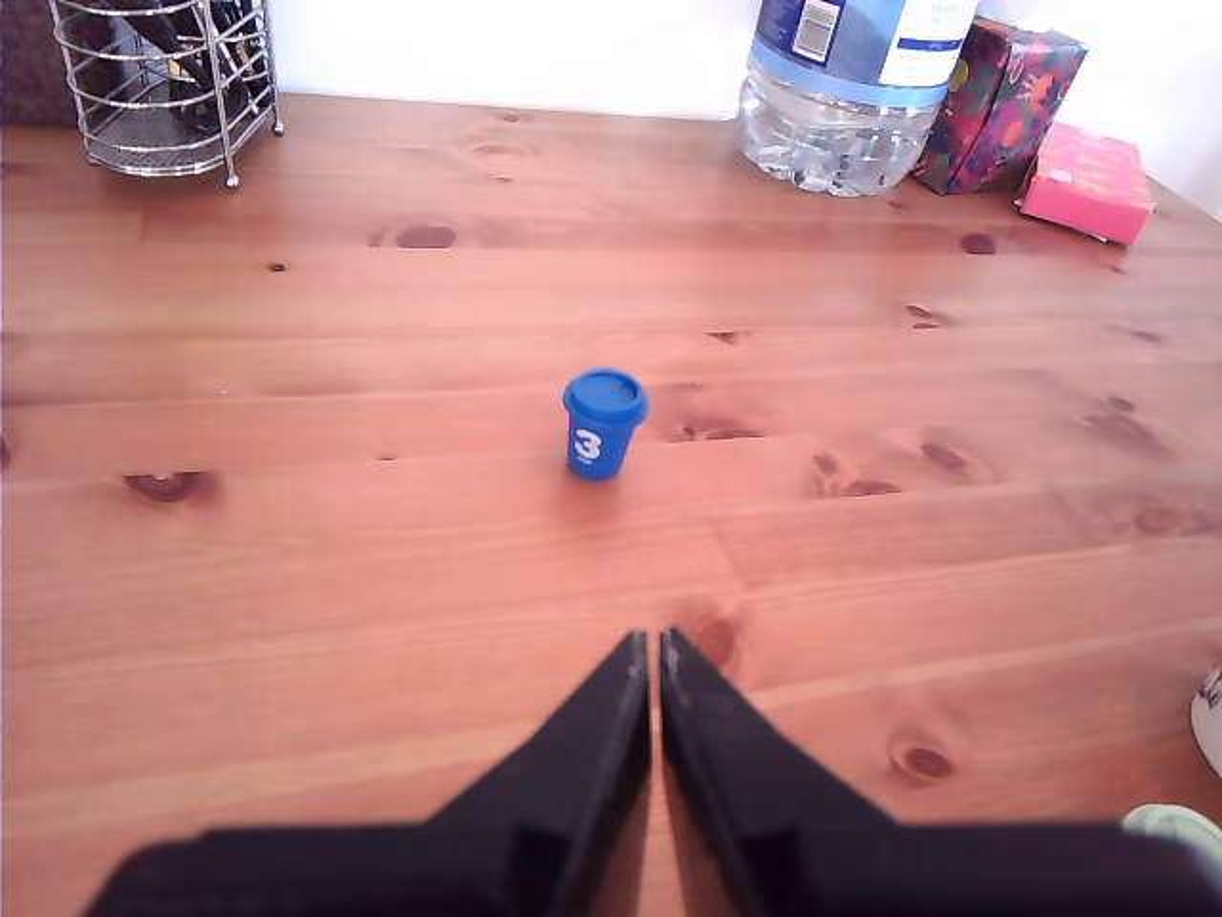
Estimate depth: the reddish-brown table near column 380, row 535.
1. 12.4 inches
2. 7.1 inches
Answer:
1
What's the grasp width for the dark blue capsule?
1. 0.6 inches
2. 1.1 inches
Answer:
2
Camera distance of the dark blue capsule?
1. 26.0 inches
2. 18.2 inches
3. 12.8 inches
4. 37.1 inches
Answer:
3
